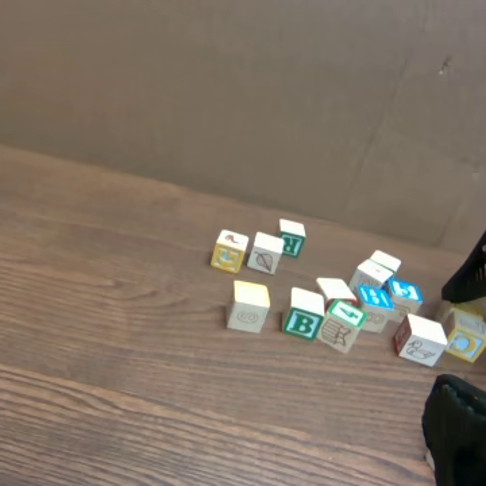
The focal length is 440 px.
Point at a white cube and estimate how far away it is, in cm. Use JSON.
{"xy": [419, 339], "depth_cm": 38.0}
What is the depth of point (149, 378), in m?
0.316
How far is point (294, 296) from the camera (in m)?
0.392
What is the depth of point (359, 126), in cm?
56.8
